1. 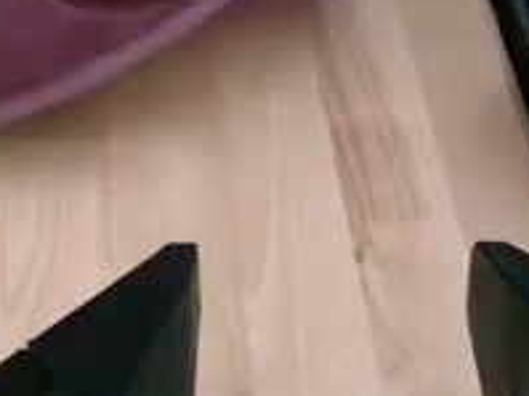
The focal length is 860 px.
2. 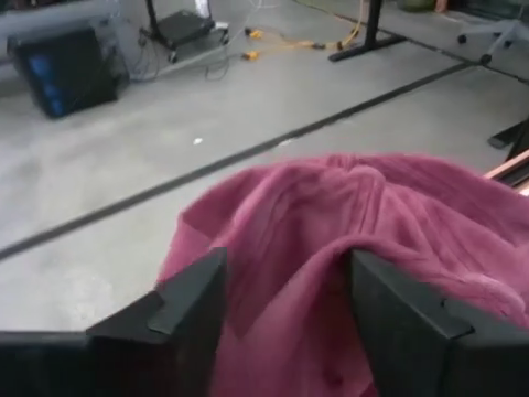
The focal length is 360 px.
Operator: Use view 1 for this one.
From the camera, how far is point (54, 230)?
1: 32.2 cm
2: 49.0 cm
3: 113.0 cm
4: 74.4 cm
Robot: 1
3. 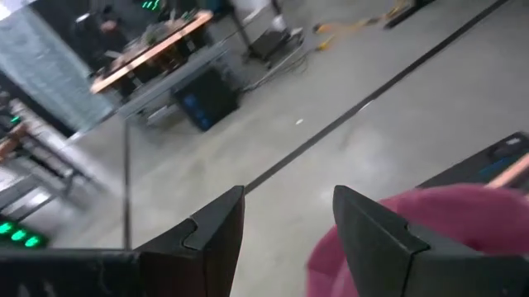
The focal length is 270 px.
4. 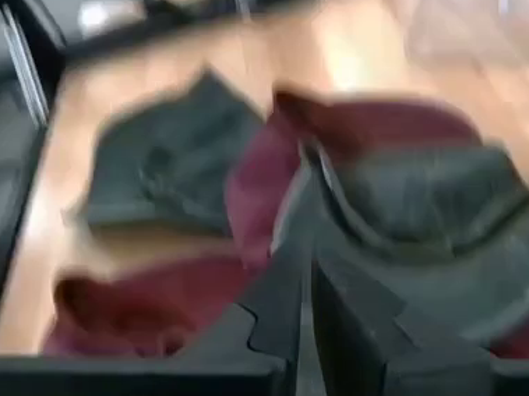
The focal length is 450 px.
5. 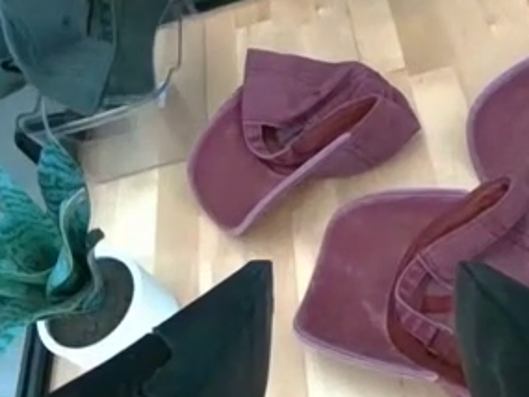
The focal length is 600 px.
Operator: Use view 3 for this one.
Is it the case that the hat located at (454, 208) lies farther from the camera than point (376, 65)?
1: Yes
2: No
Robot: 2
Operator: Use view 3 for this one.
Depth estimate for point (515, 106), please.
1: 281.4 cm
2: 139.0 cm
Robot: 2
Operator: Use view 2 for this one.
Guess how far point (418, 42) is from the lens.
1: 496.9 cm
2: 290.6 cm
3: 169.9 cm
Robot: 2
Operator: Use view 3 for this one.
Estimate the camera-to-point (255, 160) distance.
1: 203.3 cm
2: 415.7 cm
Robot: 1
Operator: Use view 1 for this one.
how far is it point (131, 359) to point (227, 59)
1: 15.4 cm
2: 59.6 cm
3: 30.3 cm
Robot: 3
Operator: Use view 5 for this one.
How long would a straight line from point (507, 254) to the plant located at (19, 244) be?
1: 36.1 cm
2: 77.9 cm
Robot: 1
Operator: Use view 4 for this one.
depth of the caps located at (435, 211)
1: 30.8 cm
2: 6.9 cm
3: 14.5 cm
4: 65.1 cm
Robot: 1
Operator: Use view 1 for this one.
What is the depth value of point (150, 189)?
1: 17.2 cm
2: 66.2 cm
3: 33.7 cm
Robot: 3
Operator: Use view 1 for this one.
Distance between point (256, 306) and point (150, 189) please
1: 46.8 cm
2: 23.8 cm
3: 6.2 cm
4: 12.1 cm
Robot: 3
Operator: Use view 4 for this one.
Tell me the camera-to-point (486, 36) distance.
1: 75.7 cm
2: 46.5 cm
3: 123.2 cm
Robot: 2
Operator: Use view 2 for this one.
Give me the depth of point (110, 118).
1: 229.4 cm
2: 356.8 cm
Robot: 1
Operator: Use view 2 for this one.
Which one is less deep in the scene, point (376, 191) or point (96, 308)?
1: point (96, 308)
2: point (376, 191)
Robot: 2
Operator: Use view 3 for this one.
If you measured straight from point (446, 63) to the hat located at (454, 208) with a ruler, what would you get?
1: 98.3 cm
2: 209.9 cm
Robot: 2
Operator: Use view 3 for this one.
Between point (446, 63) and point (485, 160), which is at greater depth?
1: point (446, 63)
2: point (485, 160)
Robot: 1
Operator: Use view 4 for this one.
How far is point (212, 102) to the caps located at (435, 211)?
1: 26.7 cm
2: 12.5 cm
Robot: 1
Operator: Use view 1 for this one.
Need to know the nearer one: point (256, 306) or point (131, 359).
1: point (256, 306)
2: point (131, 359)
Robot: 2
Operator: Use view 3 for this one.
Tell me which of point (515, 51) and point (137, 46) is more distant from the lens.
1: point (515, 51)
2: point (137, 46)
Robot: 2
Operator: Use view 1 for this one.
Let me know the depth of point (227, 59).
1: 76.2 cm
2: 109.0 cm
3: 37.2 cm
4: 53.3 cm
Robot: 3
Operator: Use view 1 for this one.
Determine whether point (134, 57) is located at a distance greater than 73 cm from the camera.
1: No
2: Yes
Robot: 1
